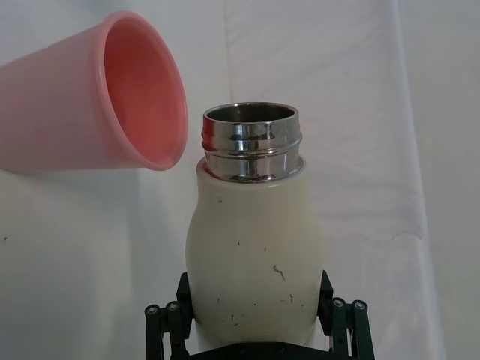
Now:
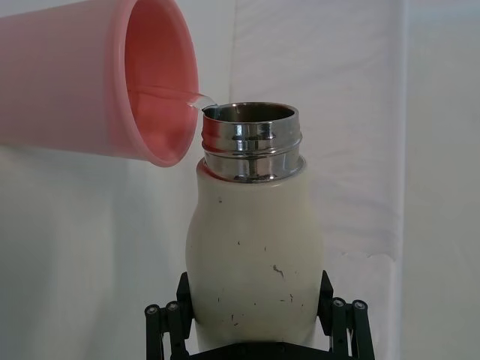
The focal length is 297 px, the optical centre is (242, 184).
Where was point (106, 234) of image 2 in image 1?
[125, 244]
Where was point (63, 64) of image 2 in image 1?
[56, 93]
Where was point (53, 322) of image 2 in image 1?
[87, 328]
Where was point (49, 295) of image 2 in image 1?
[80, 304]
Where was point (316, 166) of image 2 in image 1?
[325, 155]
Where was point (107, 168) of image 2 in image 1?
[118, 183]
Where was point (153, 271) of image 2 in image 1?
[176, 276]
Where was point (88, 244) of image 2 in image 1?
[110, 254]
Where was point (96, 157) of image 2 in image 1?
[106, 174]
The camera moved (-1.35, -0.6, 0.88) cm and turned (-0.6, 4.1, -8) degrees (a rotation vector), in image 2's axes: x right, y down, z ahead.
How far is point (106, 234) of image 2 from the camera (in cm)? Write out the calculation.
Match in image 1: (125, 244)
Lens distortion: small
Without the rotation = (125, 244) rotated by (0.6, -4.1, 8) degrees = (93, 224)
Shift in x = 93 - 106 = -13 px
Pixels from centre = 93 - 242 = -149 px
Depth = (focal length * move right - pixels from centre * move ahead) / shift = (297 * (-1.35) - (-149) * 0.88) / (-13) = (-400.95 - (-131.12)) / (-13) = -269.83 / (-13) = 20.8 cm
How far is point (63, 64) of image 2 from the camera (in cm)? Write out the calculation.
Match in image 1: (56, 93)
Lens distortion: small
Without the rotation = (56, 93) rotated by (0.6, -4.1, 8) degrees = (40, 57)
Shift in x = 40 - 63 = -23 px
Pixels from centre = 40 - 242 = -202 px
Depth = (focal length * move right - pixels from centre * move ahead) / shift = (297 * (-1.35) - (-202) * 0.88) / (-23) = (-400.95 - (-177.76)) / (-23) = -223.19 / (-23) = 9.7 cm
